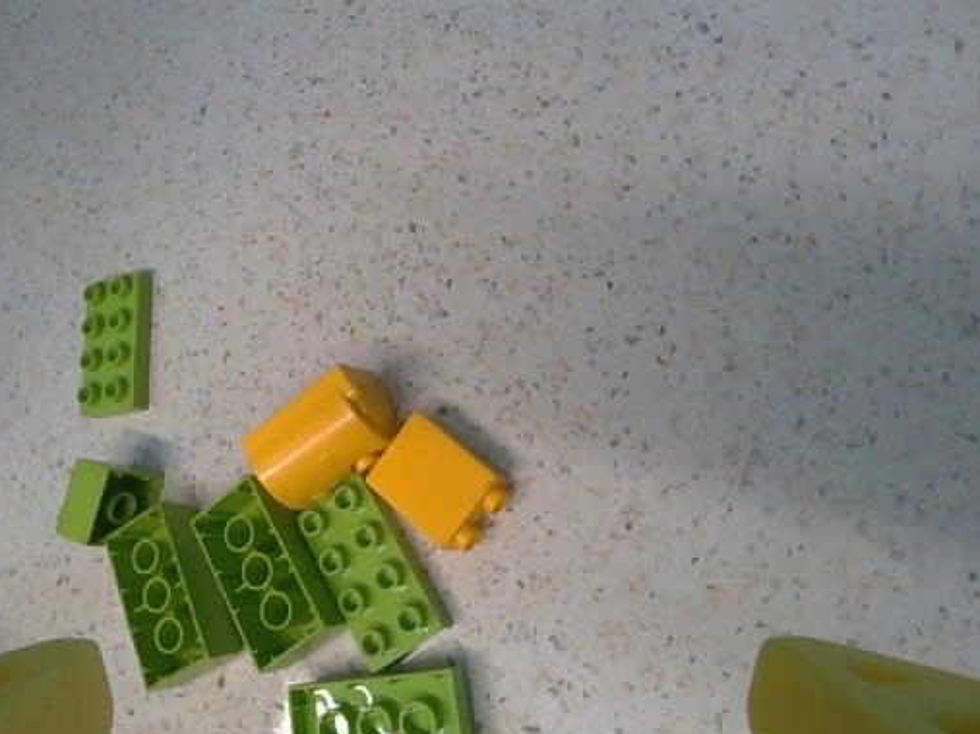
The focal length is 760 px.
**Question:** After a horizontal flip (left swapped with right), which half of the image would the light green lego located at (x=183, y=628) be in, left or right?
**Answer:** right

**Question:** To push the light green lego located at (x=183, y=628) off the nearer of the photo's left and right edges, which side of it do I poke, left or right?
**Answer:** right

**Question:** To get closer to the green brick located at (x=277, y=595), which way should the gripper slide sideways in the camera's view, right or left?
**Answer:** left

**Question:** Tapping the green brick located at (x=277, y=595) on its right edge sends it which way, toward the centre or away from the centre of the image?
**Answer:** away from the centre

